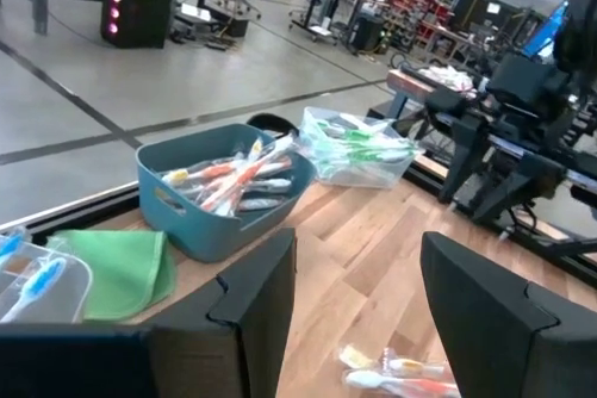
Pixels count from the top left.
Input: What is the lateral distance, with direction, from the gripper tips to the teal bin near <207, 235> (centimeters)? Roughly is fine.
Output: Around 13cm to the left.
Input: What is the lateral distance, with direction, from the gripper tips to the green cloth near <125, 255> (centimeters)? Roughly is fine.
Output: Around 20cm to the left.
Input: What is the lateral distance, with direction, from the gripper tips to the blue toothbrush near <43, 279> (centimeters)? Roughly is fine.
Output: Around 20cm to the left.
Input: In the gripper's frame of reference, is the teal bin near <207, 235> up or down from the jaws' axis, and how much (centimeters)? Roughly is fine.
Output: Go 13cm down.
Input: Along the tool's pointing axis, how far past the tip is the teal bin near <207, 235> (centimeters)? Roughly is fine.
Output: 26cm from the fingertips.
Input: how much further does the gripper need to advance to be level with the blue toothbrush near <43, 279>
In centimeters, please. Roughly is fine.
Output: That'd be 12cm.
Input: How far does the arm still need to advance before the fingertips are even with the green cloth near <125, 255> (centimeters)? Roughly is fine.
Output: Roughly 22cm.
